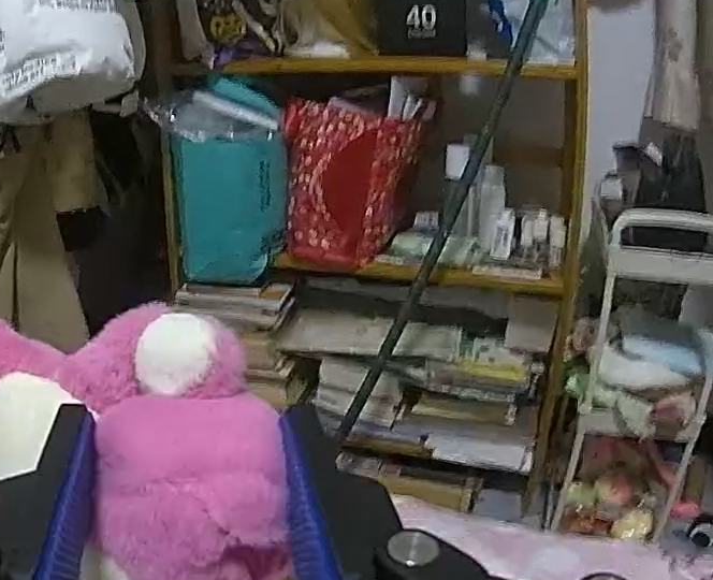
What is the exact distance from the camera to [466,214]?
1097 mm

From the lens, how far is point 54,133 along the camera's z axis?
41.77 inches

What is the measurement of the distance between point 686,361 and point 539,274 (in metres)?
0.275

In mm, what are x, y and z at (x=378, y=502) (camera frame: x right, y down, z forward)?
(4, 32, 98)

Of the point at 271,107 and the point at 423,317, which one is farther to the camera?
the point at 423,317

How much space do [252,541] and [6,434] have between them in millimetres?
65

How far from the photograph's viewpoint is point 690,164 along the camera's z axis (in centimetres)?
77.0

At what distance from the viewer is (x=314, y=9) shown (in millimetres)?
998

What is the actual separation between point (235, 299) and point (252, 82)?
36.5cm

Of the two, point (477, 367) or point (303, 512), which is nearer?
point (303, 512)

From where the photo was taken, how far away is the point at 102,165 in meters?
1.153

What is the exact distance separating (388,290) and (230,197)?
311 millimetres

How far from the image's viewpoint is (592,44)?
1.117 meters

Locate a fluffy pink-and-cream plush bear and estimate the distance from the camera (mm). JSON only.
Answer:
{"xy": [179, 454], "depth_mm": 115}

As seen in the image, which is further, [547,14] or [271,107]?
[271,107]

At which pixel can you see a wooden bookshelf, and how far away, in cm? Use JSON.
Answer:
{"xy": [577, 186], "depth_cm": 93.6}

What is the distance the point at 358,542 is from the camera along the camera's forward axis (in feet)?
0.288

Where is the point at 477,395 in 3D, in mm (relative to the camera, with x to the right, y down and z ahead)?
(211, 178, 1117)

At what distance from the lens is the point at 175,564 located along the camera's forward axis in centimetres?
10.6
